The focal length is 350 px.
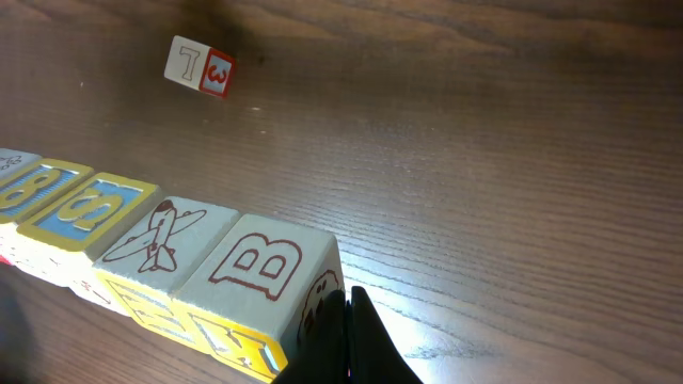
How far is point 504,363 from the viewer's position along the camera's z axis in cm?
21.4

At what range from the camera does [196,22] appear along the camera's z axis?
263 mm

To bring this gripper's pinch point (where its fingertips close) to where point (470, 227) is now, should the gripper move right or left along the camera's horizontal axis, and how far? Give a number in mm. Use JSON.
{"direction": "right", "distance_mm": 82}

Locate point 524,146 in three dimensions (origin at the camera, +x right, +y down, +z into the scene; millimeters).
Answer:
(109, -26, 201)

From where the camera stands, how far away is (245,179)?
259 millimetres

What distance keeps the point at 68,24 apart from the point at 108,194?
29.7 cm

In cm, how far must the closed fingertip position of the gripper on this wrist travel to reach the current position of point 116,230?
6.6

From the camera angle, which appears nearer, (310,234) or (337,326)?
(337,326)

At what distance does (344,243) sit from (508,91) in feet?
0.460

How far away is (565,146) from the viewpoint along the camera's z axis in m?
0.195

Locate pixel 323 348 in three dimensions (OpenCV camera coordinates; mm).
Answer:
(-3, 29, 64)

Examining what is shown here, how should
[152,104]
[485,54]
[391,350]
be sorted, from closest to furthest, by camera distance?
[391,350] < [485,54] < [152,104]

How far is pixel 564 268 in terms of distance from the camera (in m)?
0.200

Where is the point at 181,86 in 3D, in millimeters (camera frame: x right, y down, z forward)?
(-123, -82, 271)

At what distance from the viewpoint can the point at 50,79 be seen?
0.314 meters

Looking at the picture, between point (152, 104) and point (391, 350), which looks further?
point (152, 104)

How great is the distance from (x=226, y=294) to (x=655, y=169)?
0.224 metres

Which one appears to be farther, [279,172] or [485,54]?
[279,172]

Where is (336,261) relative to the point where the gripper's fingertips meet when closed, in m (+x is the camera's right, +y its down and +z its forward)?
(0.000, -0.015, 0.001)

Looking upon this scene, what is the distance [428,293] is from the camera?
225 millimetres

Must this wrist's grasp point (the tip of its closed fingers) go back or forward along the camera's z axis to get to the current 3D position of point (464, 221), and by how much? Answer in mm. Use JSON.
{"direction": "forward", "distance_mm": 120}

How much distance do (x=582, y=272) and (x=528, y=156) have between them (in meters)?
0.073

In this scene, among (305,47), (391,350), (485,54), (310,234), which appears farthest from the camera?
(305,47)

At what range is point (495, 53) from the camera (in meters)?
0.203

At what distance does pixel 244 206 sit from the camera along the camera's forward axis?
0.857 ft

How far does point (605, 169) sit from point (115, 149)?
357mm

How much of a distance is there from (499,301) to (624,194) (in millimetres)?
91
